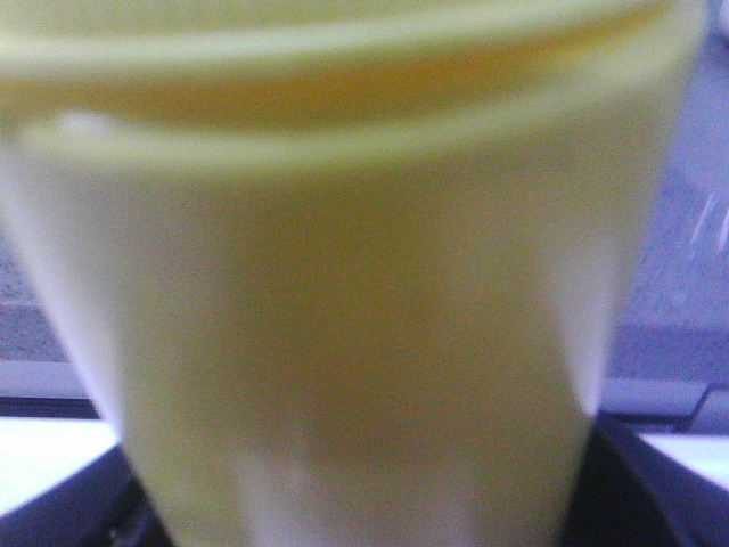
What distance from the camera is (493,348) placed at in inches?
3.80

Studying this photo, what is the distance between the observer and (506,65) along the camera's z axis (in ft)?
0.44

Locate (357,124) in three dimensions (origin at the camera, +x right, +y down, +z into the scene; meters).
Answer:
(-0.001, -0.030, 0.123)

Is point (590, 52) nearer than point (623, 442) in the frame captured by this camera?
No

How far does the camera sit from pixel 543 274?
14.7 centimetres

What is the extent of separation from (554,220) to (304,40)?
10.1 centimetres

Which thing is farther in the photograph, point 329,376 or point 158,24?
point 158,24

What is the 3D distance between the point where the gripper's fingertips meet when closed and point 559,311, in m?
0.09

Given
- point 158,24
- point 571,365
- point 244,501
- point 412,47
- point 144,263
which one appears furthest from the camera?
point 158,24

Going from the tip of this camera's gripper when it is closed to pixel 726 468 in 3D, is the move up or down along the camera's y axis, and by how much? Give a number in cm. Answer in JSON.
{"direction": "down", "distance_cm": 8.4}

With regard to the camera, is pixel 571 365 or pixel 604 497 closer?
pixel 604 497

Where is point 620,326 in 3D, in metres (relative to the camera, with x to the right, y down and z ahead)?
(0.122, 0.031, 0.266)

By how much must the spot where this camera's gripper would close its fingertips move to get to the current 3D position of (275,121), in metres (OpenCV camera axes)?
(-0.022, -0.063, 0.010)

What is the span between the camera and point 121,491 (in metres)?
0.08

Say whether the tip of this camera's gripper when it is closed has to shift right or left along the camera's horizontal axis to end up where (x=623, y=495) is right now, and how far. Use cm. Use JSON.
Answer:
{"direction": "right", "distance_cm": 3.8}

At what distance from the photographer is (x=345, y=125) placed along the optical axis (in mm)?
122

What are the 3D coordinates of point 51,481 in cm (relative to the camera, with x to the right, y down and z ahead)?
(-16.2, 11.6, 29.7)

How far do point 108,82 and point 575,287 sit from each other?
7.16 inches

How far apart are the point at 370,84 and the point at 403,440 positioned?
0.253 ft

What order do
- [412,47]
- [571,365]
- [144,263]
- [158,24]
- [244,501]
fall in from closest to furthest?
1. [244,501]
2. [144,263]
3. [412,47]
4. [571,365]
5. [158,24]

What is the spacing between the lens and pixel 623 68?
175 millimetres

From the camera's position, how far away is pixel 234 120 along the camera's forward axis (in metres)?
0.14

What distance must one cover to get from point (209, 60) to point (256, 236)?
124 millimetres

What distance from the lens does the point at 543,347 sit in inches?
6.21

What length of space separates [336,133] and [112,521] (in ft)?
0.26

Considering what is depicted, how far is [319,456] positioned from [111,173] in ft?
0.29

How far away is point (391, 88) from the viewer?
0.12 m
